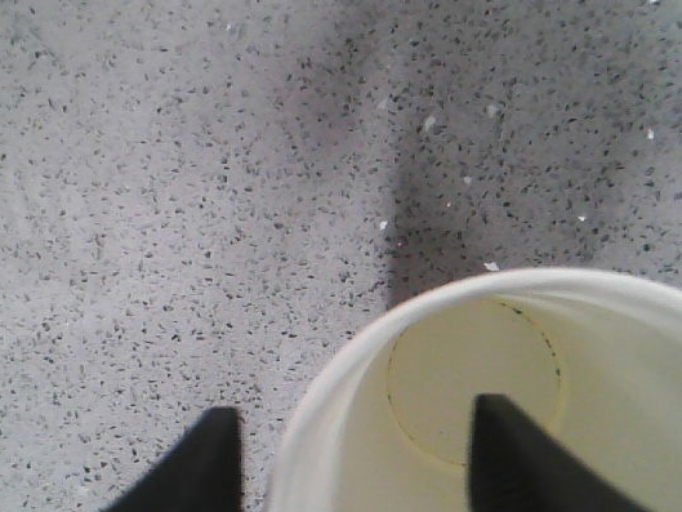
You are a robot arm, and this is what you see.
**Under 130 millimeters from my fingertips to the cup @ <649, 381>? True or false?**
true

